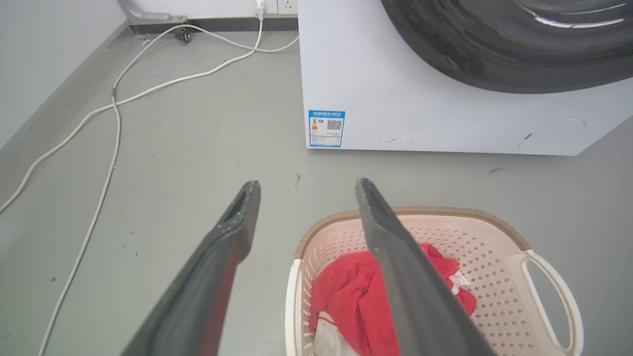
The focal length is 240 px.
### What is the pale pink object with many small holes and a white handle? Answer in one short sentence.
It is a laundry basket.

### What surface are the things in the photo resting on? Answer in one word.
Floor

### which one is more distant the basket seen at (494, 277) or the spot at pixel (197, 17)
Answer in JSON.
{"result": "spot at pixel (197, 17)"}

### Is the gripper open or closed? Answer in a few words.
It is open.

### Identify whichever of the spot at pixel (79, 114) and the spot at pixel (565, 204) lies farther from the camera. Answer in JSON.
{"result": "spot at pixel (79, 114)"}

